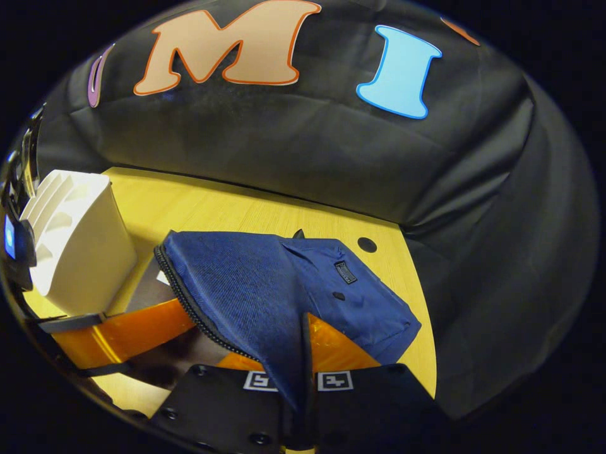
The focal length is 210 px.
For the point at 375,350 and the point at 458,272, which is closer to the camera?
the point at 375,350

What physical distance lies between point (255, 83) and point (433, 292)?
3.070ft

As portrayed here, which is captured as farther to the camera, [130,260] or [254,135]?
[254,135]

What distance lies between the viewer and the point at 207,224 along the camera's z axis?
41.1 centimetres

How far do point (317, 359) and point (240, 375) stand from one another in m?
0.041

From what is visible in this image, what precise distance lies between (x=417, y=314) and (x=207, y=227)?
478 mm

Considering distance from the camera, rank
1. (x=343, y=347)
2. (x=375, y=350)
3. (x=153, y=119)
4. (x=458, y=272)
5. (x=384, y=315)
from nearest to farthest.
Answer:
(x=343, y=347) → (x=375, y=350) → (x=384, y=315) → (x=153, y=119) → (x=458, y=272)

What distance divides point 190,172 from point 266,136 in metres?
0.264

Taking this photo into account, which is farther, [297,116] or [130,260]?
[297,116]

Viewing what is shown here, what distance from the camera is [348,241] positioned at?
46.3cm

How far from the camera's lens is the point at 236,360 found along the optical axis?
0.077 metres

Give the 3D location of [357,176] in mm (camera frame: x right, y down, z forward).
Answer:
(130, -138, 459)

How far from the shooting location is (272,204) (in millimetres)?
527

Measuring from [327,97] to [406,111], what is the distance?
0.552 ft

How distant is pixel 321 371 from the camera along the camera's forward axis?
0.070m

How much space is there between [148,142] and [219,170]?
0.254 metres

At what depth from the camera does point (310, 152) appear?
42.4 centimetres

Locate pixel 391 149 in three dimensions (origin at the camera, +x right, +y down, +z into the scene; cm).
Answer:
(19.6, -19.8, 39.2)

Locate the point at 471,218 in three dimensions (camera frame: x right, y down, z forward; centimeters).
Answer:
(53.8, -3.6, 48.4)

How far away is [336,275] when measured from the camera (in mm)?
323

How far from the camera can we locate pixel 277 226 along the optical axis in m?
0.454

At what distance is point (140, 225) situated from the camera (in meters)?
0.348

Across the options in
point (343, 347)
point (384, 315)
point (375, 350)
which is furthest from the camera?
point (384, 315)
